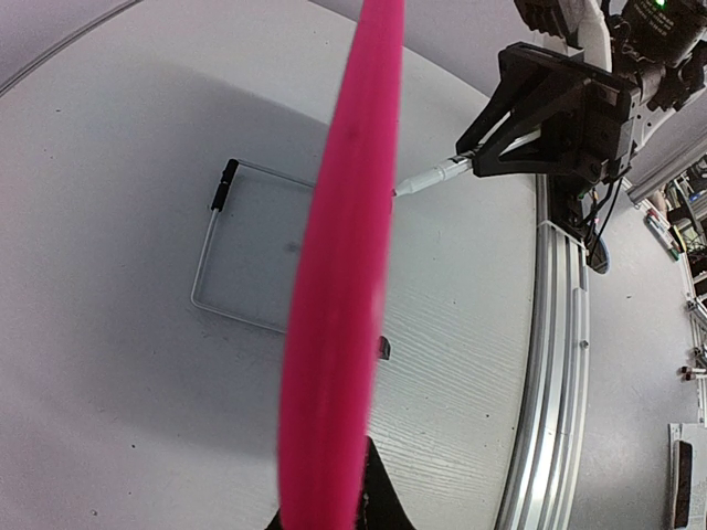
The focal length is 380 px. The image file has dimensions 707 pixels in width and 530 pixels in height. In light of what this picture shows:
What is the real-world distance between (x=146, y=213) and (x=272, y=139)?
0.159 metres

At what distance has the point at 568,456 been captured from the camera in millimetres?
327

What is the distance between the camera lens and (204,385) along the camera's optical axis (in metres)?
0.263

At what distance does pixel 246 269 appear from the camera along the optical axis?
31.7 centimetres

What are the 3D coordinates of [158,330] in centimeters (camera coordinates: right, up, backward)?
(-14.6, -5.7, -26.8)

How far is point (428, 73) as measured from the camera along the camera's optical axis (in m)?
0.578

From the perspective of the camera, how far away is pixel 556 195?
0.522m

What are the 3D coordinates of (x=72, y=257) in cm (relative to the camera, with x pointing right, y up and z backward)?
(-23.2, 0.0, -26.4)

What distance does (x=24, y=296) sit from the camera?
0.234 metres

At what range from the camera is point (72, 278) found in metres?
0.257

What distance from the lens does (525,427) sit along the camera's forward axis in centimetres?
33.5

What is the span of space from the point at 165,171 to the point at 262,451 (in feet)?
0.872

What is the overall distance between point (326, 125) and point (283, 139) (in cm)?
6.1

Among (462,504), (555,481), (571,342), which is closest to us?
(462,504)

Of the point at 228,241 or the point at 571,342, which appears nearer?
the point at 228,241

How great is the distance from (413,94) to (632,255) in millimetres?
500

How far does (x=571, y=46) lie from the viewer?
7.12 inches

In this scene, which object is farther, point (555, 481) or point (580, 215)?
point (580, 215)

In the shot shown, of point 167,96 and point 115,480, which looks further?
point 167,96

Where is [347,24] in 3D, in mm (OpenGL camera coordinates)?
(6, 405, -569)

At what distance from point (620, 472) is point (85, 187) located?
27.58 inches

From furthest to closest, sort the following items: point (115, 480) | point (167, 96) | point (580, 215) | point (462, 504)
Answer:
point (580, 215)
point (167, 96)
point (462, 504)
point (115, 480)

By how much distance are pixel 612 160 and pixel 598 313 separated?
13.99 inches
